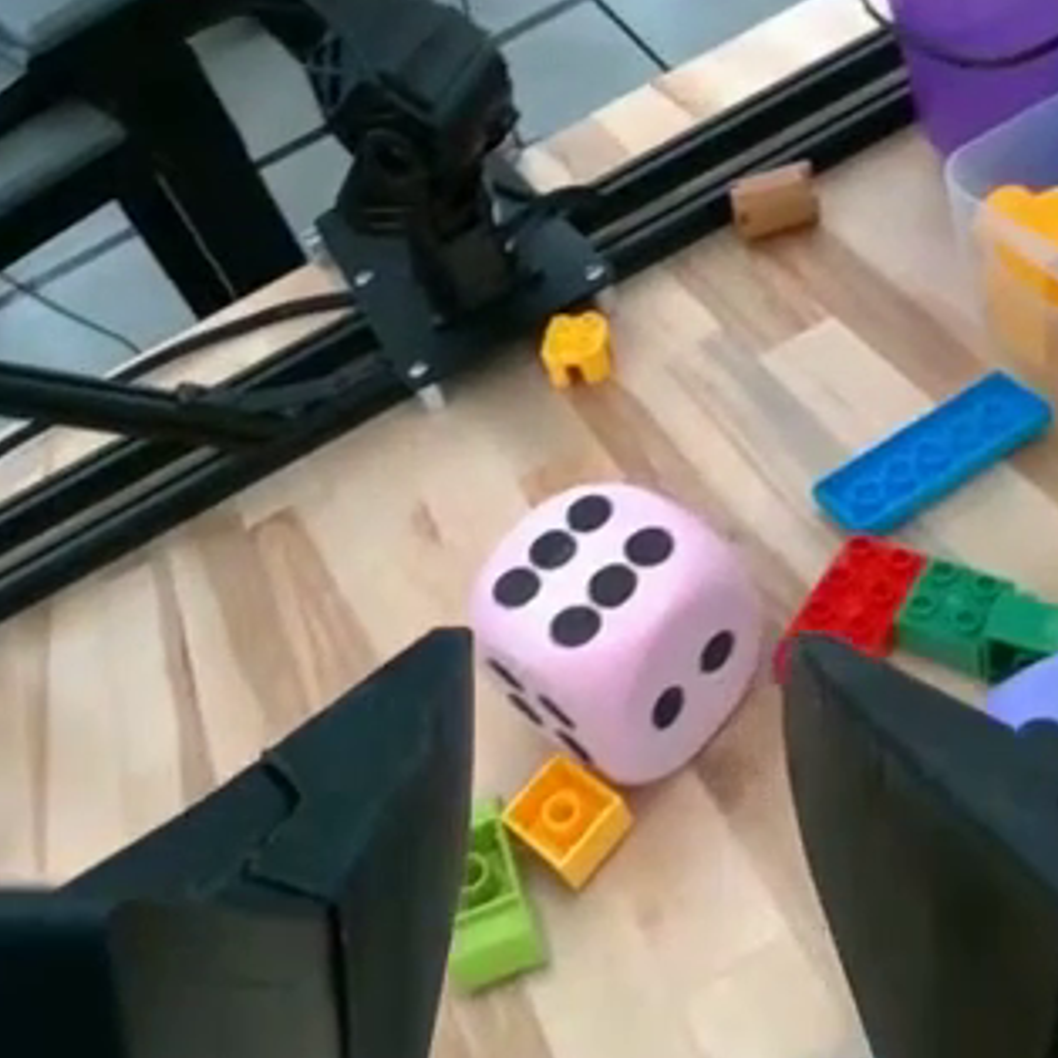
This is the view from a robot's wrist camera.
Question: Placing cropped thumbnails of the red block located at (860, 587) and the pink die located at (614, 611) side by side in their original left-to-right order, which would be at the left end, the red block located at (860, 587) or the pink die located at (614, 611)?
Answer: the pink die

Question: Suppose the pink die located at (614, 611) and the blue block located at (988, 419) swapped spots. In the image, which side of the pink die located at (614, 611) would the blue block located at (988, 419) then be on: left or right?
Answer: left

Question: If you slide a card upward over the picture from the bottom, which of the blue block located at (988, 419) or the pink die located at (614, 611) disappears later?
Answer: the blue block

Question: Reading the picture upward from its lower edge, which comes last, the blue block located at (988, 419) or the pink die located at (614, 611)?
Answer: the blue block

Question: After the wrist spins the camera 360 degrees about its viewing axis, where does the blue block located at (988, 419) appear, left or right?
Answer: right

